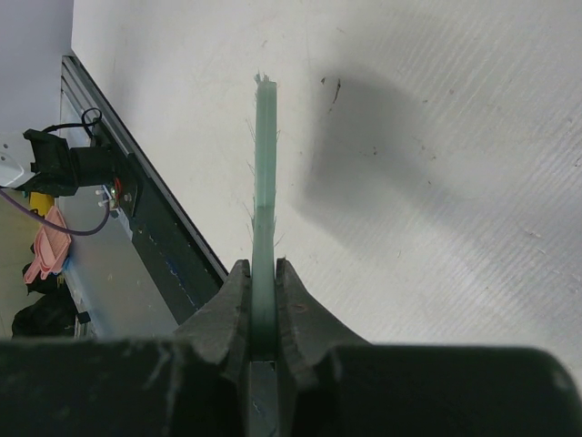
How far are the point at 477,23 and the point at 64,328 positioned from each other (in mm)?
2861

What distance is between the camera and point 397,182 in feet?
0.888

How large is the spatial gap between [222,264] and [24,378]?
0.424 m

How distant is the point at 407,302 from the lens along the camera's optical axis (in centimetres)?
27.8

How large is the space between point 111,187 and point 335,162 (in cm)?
47.3

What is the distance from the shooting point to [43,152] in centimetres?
54.2

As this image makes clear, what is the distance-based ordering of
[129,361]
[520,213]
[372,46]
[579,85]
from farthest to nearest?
[372,46], [520,213], [579,85], [129,361]

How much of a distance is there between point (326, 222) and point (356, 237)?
0.098ft

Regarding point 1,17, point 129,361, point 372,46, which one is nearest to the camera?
point 129,361

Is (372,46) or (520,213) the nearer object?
(520,213)

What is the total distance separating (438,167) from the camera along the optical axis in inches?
9.79

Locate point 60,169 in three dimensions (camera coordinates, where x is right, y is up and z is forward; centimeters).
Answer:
(-33.7, 7.1, 55.3)

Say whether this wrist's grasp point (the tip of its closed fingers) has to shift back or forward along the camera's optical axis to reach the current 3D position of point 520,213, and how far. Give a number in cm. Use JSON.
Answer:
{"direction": "forward", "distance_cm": 7.1}

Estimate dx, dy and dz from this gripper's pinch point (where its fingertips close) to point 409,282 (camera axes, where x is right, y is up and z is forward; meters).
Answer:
(0.091, -0.025, 0.126)

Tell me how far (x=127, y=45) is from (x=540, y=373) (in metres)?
0.617

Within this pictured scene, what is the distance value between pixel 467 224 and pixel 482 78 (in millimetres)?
83

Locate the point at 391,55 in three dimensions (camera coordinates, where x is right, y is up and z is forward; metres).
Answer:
(0.065, 0.107, 0.260)

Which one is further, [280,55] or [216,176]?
[216,176]

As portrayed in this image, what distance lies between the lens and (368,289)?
0.301m

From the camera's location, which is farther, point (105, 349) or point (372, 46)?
point (372, 46)

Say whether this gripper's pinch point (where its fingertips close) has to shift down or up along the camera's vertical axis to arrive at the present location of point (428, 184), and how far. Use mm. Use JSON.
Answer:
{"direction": "up", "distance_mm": 41}

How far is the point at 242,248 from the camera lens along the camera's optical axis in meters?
0.409

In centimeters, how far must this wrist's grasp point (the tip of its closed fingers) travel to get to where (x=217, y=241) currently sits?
30.1

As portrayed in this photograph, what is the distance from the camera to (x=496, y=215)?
0.229 m

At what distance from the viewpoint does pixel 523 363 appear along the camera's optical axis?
35mm

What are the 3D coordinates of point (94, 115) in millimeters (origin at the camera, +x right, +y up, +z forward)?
(-340, 178, 658)

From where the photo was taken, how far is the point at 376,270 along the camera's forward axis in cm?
29.3
